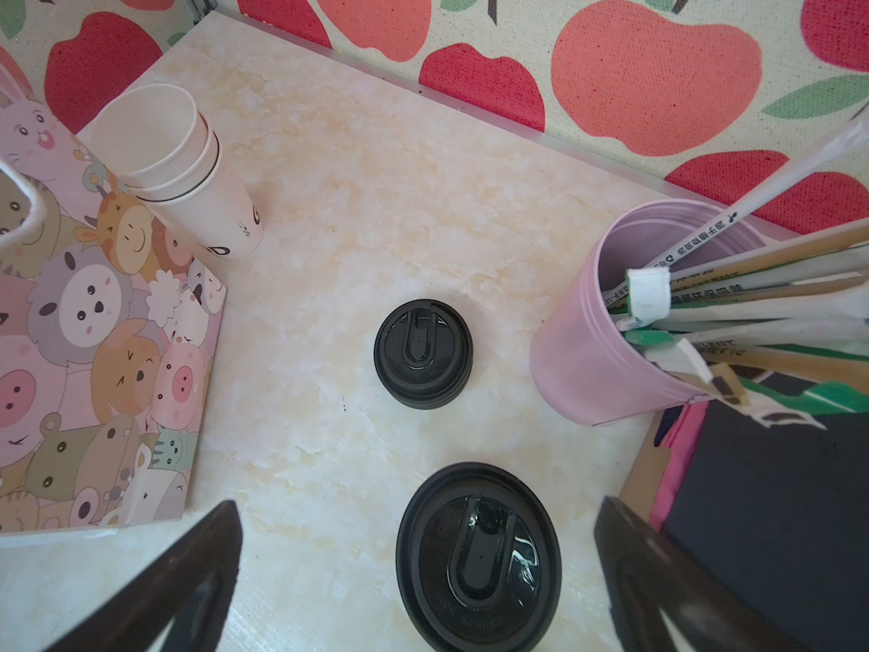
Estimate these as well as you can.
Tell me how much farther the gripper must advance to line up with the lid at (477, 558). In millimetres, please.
About 51 millimetres, forward only.
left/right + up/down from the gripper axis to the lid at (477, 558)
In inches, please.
Shift 1.3 inches to the right and 4.0 inches down.
